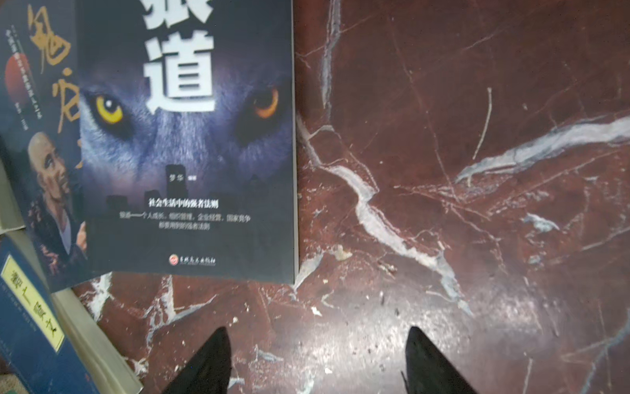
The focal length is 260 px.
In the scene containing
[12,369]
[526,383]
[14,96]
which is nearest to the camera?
[526,383]

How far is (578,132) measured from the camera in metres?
0.126

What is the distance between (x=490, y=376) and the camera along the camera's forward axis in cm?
15.5

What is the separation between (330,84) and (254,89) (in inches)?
1.77

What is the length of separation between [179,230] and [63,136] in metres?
0.127

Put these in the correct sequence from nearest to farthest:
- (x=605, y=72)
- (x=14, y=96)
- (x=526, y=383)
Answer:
(x=605, y=72) < (x=526, y=383) < (x=14, y=96)

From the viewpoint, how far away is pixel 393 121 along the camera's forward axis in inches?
5.86

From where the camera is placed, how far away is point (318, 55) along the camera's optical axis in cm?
15.5

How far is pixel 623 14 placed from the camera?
115 millimetres

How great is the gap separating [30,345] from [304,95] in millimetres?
352

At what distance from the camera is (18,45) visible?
202mm

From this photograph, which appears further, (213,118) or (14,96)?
(14,96)

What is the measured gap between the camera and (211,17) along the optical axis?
6.01 inches

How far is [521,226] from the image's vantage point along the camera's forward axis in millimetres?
139

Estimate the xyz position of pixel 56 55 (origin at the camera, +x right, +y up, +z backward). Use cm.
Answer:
(-19.1, 9.7, -19.2)

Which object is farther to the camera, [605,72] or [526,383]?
[526,383]

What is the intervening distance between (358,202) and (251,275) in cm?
8.0

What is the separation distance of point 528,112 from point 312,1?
129 millimetres

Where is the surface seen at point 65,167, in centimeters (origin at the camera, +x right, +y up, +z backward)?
(-19.6, 2.1, -20.7)

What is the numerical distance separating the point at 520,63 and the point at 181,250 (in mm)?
216

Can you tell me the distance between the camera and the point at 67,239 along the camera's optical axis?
21.9 cm

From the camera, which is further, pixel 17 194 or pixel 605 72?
pixel 17 194

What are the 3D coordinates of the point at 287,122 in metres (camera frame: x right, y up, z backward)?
(-0.016, 0.040, -0.152)
